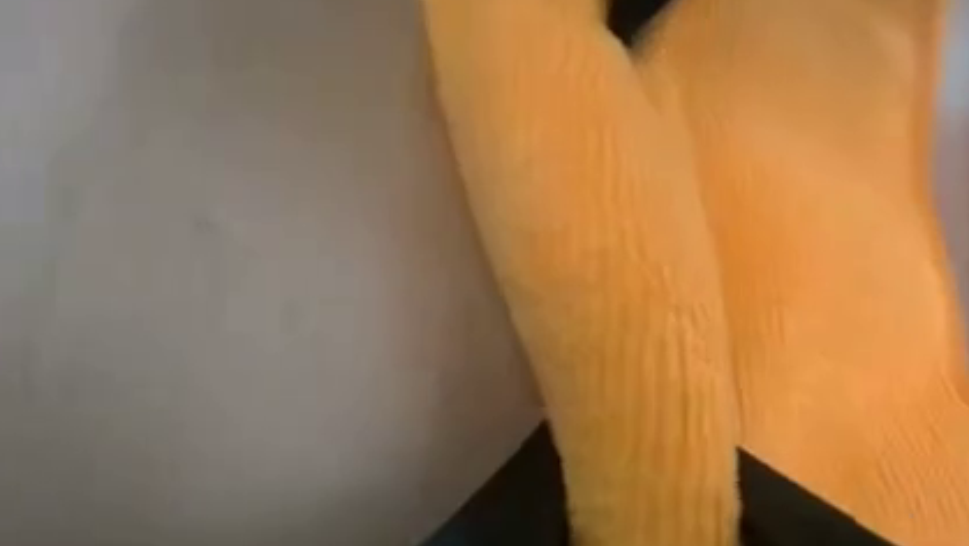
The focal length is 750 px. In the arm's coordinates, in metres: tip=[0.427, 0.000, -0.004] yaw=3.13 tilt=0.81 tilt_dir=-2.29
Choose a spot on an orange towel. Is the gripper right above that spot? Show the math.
Orange towel: at (639, 190)
Going straight down, the gripper lands at: (609, 464)
Offset right in the picture ≈ -0.009 m, ignoring height (the point only appears right of the landing spot because of the viewpoint)
Offset up in the picture ≈ 0.033 m
Picture right, in the arm's axes = (cos(yaw), sin(yaw)) = (cos(3.13), sin(3.13)) = (-1.000, 0.012)
Picture up, in the arm's axes = (-sin(yaw), cos(yaw)) = (-0.012, -1.000)
Move = offset right × picture right + offset up × picture up = -0.009 × (-1.000, 0.012) + 0.033 × (-0.012, -1.000) = (0.009, -0.033) m
Goal = tip + move = (0.427, 0.000) + (0.009, -0.033) = (0.436, -0.033) m
Length of the move = √(0.009² + (-0.033)²) = 0.034 m
Lined up (within 0.02 m)? 0.034 ≥ 0.02, so no
